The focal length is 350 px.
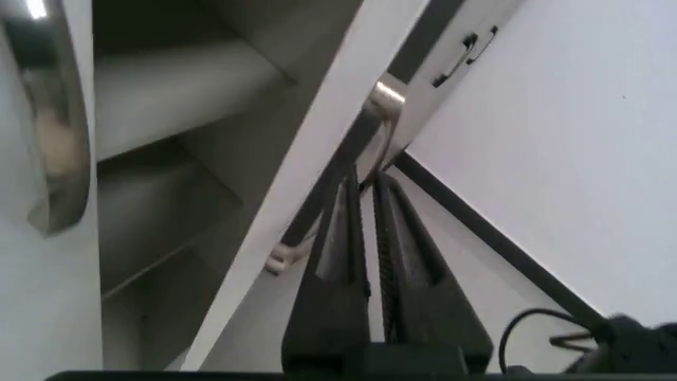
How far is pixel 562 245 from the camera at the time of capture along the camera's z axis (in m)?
1.068

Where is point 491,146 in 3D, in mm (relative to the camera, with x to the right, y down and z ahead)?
(483, -154, 1080)

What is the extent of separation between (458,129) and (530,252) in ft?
1.524

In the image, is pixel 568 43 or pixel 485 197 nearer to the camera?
pixel 568 43

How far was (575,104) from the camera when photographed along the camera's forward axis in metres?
0.931

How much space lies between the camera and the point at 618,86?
874 millimetres

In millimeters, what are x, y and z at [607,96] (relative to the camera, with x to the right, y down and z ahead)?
(708, -259, 892)

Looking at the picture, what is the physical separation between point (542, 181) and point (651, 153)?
0.259 meters

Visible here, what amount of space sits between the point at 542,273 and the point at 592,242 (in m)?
0.169

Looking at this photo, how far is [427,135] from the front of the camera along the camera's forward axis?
1.165 metres

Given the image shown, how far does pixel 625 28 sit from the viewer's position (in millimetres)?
826

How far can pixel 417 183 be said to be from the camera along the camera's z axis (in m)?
1.241

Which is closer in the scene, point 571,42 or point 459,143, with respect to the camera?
point 571,42

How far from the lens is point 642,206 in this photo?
3.102 ft

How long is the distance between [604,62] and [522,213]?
471 millimetres

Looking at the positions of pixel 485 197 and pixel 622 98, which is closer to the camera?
pixel 622 98

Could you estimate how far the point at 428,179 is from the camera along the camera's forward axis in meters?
1.213

